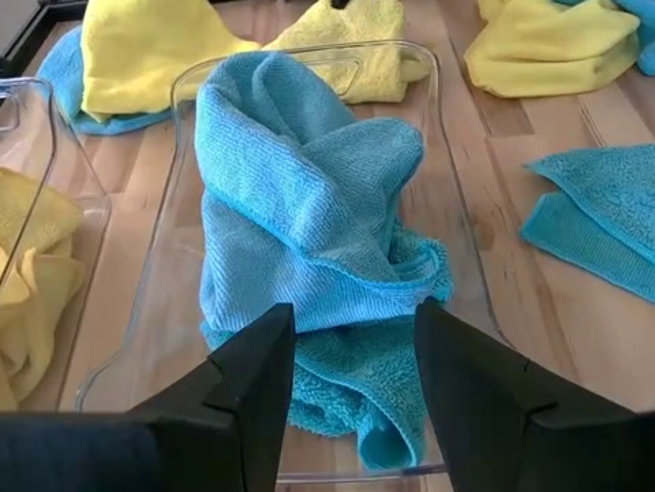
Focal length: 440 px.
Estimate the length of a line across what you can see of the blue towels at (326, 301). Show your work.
Physical span ≈ 21.5 cm
Endpoints: (320, 77), (330, 437)
Span in pixels = sqrt((330 - 320)^2 + (437 - 77)^2) = 360 px
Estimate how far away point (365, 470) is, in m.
0.237
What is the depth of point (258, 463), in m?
0.068
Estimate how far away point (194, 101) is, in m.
0.439
